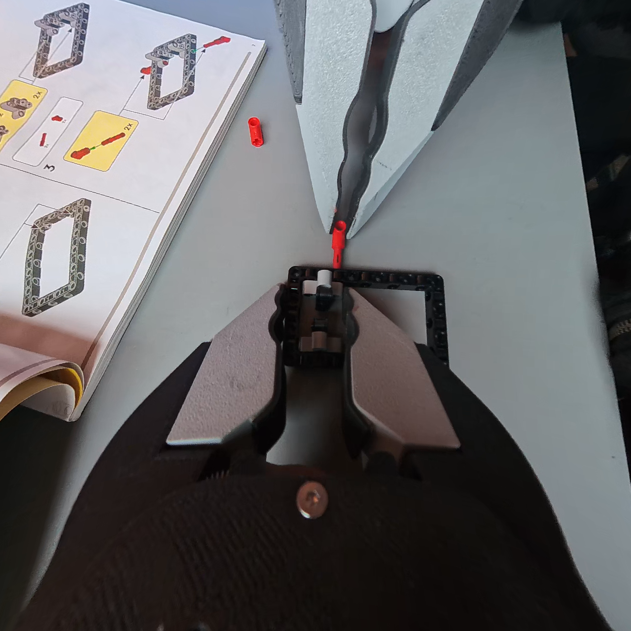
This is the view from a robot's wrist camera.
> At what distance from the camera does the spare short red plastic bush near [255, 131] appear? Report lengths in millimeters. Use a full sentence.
The spare short red plastic bush near [255, 131] lies at roughly 173 mm from the camera.
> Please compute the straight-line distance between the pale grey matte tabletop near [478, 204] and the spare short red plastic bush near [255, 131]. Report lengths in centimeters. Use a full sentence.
The pale grey matte tabletop near [478, 204] and the spare short red plastic bush near [255, 131] are 15.3 cm apart.
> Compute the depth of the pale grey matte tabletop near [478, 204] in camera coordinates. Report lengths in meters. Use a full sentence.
The distance between the lens and the pale grey matte tabletop near [478, 204] is 0.171 m.
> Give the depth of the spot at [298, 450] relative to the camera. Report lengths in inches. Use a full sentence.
The distance from the camera to the spot at [298, 450] is 5.3 in.
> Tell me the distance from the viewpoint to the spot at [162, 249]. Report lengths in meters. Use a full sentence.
The estimated depth of the spot at [162, 249] from the camera is 0.155 m.
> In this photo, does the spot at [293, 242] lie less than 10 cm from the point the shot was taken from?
no
